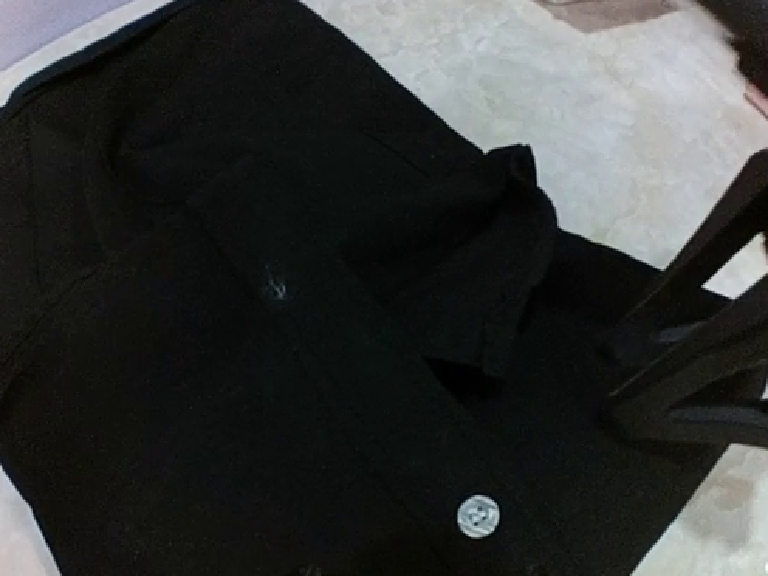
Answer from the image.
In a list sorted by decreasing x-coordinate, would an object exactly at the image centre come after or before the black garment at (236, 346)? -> Before
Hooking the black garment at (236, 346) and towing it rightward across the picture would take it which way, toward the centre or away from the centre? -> Toward the centre
